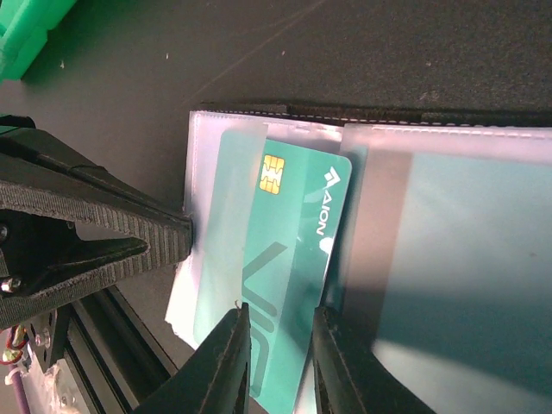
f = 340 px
(1) If the photo were rotated 180 degrees, which side of the sleeve near (203, 181) would the teal credit card near (293, 250) be on, right or left?
Solution: left
(2) Hauling the teal credit card near (293, 250) over to the sleeve near (203, 181), which side of the teal credit card near (293, 250) is the leading side, left or right?
Solution: left
